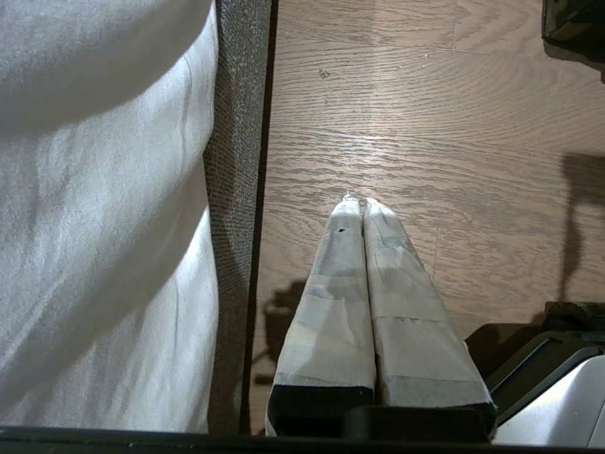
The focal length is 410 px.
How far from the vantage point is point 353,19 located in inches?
23.62

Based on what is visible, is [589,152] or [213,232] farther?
[589,152]

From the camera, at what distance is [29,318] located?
0.15 meters

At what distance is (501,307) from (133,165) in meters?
0.56

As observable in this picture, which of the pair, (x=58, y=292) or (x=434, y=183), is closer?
(x=58, y=292)

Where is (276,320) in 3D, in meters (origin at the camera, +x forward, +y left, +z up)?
(0.609, 0.037, -0.139)

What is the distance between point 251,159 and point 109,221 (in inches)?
10.28

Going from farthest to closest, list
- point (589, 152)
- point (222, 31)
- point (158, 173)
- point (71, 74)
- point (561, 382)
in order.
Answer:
1. point (589, 152)
2. point (561, 382)
3. point (222, 31)
4. point (158, 173)
5. point (71, 74)

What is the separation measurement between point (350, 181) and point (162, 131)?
417mm

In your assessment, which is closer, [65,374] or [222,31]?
[65,374]

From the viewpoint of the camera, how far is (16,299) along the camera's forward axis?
5.79 inches

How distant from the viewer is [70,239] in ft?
0.54

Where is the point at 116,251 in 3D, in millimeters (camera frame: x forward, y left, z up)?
(187, 83, -11)

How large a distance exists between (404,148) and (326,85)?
149 mm

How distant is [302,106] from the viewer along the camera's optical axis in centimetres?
60.8

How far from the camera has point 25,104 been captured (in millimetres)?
143

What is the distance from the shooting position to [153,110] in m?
0.21

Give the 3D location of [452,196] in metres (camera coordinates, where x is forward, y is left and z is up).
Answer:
(0.590, -0.220, 0.045)

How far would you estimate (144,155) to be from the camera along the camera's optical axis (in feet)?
0.66

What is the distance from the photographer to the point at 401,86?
1.951 feet

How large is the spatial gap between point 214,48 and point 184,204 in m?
0.10

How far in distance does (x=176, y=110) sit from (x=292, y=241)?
400 mm

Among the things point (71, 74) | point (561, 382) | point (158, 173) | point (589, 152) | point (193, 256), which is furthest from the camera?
point (589, 152)
